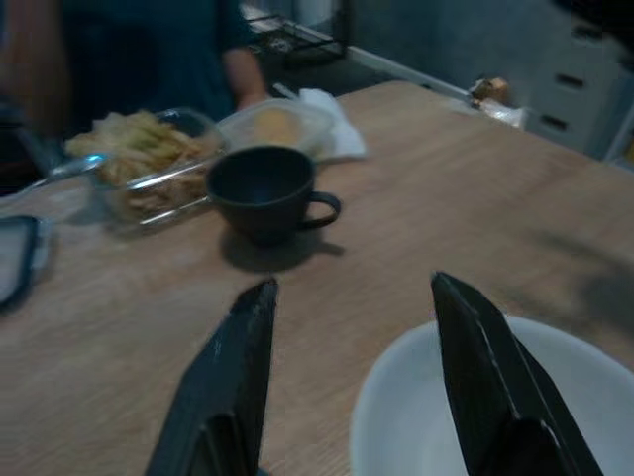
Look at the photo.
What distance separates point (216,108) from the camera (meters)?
0.808

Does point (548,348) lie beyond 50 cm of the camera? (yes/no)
No

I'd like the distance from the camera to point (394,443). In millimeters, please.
217

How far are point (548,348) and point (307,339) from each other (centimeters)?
16.0

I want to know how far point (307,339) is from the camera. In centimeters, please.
30.0

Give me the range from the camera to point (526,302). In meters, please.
0.318

